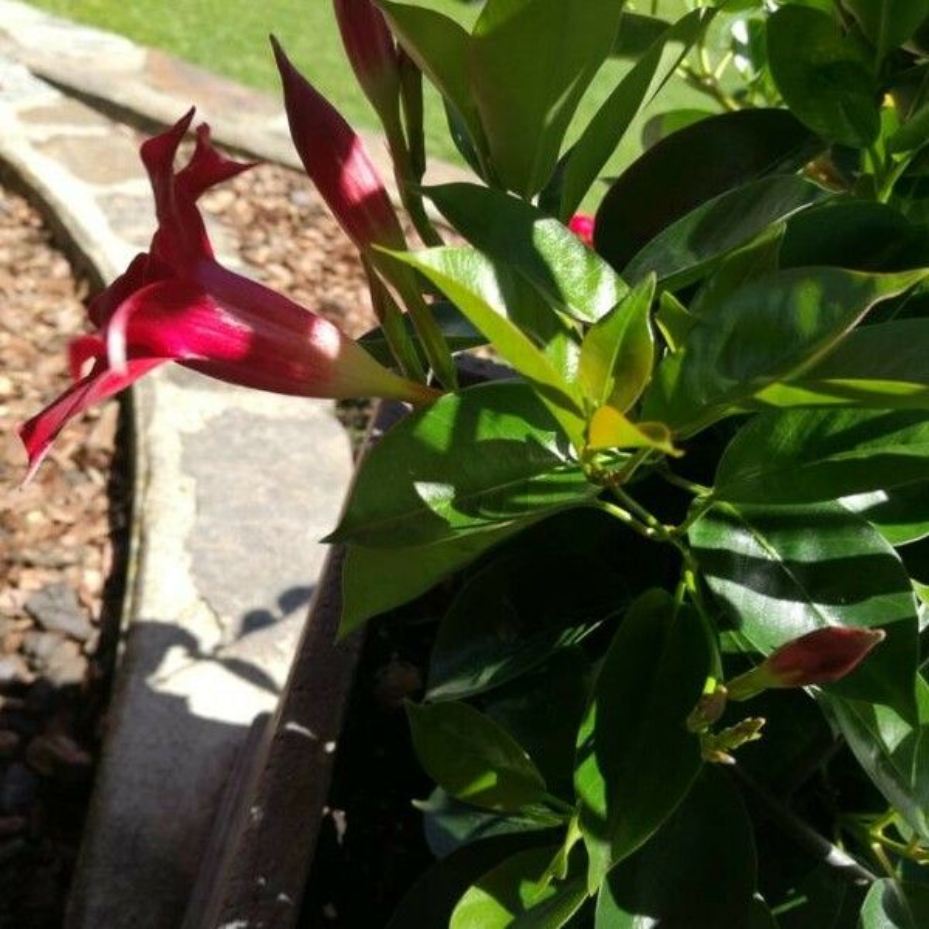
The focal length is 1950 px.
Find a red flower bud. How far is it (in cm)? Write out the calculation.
Position in the image: (338, 161)
Edge pixels: (271, 37), (387, 246)
Size in pixels = sqrt((387 - 271)^2 + (246 - 37)^2) = 239 px
Physical size: about 5.0 cm
Depth = focal length * physical size / size in pixels = 1950 * 5.0 / 239 = 40.8 cm
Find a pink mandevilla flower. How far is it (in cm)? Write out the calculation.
Position in the image: (205, 315)
Edge pixels: (106, 290), (434, 392)
Size in pixels = sqrt((434 - 106)^2 + (392 - 290)^2) = 343 px
Physical size: about 6.8 cm
Depth = focal length * physical size / size in pixels = 1950 * 6.8 / 343 = 38.7 cm
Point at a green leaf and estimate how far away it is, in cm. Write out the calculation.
Position in the image: (640, 730)
Edge pixels: (593, 891), (671, 599)
Size in pixels = sqrt((671 - 593)^2 + (891 - 599)^2) = 302 px
Physical size: about 6.4 cm
Depth = focal length * physical size / size in pixels = 1950 * 6.4 / 302 = 41.3 cm
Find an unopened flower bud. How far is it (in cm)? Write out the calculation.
Position in the image: (809, 660)
Edge pixels: (728, 689), (884, 634)
Size in pixels = sqrt((884 - 728)^2 + (689 - 634)^2) = 165 px
Physical size: about 3.2 cm
Depth = focal length * physical size / size in pixels = 1950 * 3.2 / 165 = 37.8 cm
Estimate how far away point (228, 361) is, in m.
0.385
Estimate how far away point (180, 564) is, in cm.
97.0
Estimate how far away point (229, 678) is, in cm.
89.7
